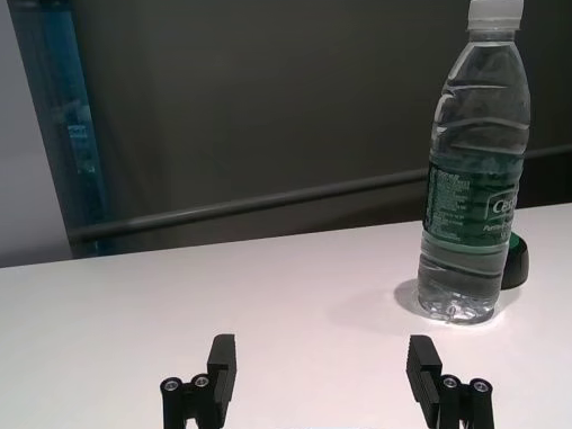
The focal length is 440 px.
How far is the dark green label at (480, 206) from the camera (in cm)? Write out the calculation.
Actual span ≈ 5.7 cm
Edges: (428, 200), (513, 210)
Apparent span = √((513 − 428)² + (210 − 200)²) = 86 px
Distance from the camera = focal length × actual span / apparent span = 440 × 5.7 / 86 = 29.2 cm
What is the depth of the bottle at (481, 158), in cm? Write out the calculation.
Actual span ≈ 5.9 cm
Edges: (430, 153), (522, 163)
Apparent span = √((522 − 430)² + (163 − 153)²) = 93 px
Distance from the camera = focal length × actual span / apparent span = 440 × 5.9 / 93 = 27.9 cm
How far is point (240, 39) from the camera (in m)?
0.796
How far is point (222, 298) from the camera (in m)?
0.376
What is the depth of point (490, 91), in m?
0.271
